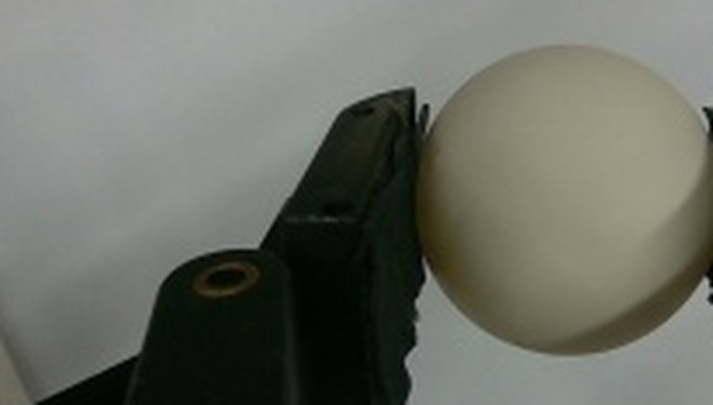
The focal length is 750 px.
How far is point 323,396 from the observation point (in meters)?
0.084

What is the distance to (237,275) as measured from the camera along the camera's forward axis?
77mm

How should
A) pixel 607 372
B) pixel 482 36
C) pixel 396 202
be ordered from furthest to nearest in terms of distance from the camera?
pixel 482 36 > pixel 607 372 > pixel 396 202

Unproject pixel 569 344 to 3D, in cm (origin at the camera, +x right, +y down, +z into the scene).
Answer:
(2.6, 1.7, 8.9)

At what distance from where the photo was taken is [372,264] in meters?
0.078

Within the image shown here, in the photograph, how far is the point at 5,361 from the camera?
246mm

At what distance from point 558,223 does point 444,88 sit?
0.557 ft

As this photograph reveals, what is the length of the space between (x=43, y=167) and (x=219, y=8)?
0.256 ft

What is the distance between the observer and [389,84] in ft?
0.834

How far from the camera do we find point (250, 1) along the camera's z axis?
0.887 feet

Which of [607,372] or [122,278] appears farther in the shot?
[122,278]

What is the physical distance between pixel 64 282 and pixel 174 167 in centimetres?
4.8

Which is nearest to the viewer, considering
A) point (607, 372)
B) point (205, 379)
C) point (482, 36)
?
point (205, 379)

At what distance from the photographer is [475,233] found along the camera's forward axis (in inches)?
3.54

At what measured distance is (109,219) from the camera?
0.262 metres

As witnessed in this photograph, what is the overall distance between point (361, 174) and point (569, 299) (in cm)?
2.8

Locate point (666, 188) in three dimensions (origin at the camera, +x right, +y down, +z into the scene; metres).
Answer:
(0.037, -0.001, 0.086)

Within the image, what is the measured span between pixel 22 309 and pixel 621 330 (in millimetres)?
218

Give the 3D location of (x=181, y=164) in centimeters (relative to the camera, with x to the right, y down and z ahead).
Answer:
(-5.6, -1.3, 26.2)

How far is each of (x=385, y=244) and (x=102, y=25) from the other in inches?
8.92

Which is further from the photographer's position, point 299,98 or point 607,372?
point 299,98

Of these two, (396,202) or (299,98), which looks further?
(299,98)

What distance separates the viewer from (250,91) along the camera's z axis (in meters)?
0.263
